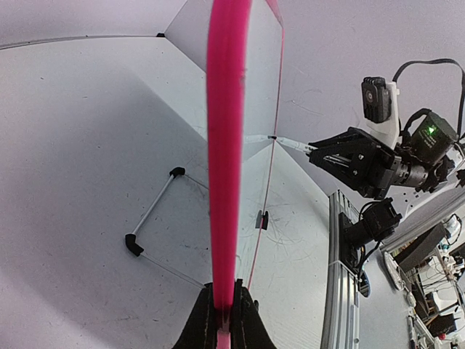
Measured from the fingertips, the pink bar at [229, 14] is 97 mm away.
